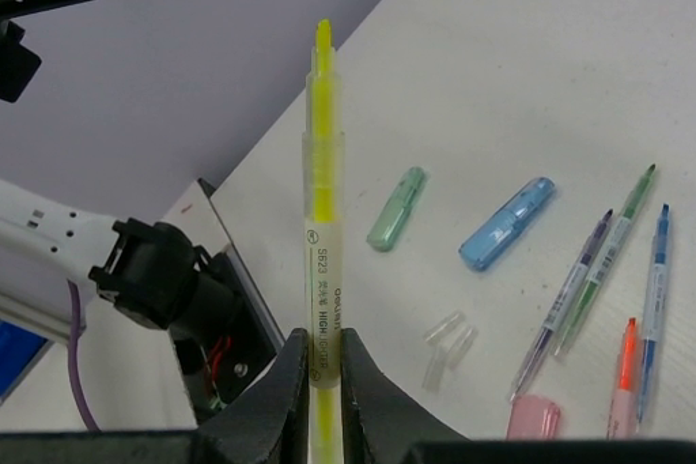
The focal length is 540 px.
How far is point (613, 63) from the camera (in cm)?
41.6
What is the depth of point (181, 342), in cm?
59.4
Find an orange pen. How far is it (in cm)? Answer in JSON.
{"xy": [621, 422], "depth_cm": 29.1}
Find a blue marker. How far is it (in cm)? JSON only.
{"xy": [657, 283], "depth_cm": 31.1}
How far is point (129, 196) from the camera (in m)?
0.756
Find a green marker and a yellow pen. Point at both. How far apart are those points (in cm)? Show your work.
Green marker: pixel (624, 221), depth ≈ 34.2 cm
Yellow pen: pixel (322, 361), depth ≈ 13.6 cm
Gap across the image ≈ 19.8 cm
Depth gap = 34.2 − 13.6 = 20.6 cm
Total distance = √(gap across the image² + depth gap²) = √(19.8² + 20.6²) = 28.6 cm
